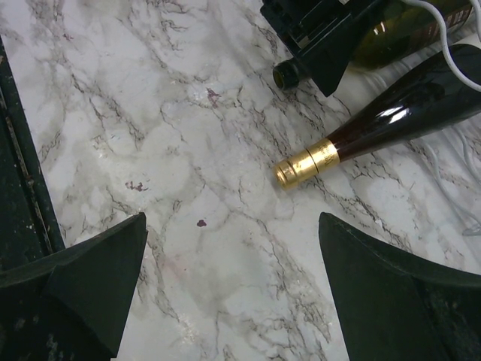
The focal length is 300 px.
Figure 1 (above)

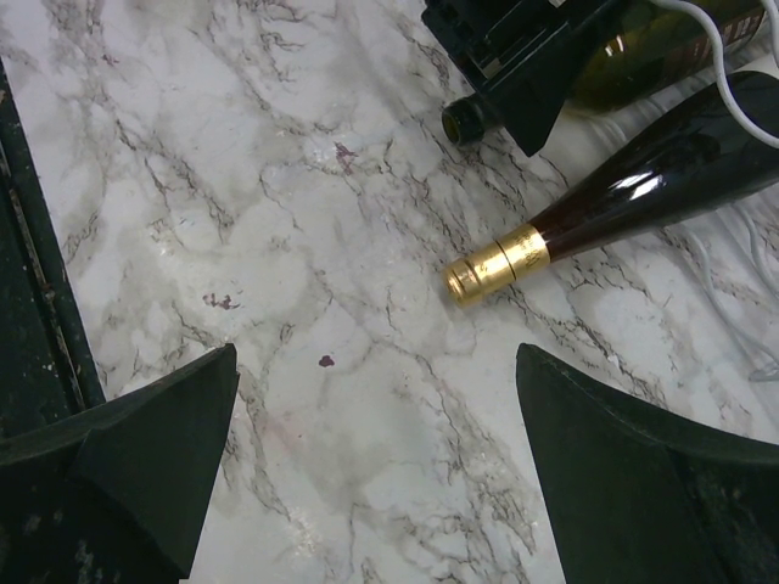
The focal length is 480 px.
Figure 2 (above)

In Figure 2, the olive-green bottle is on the right.
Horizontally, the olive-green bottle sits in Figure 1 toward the right.
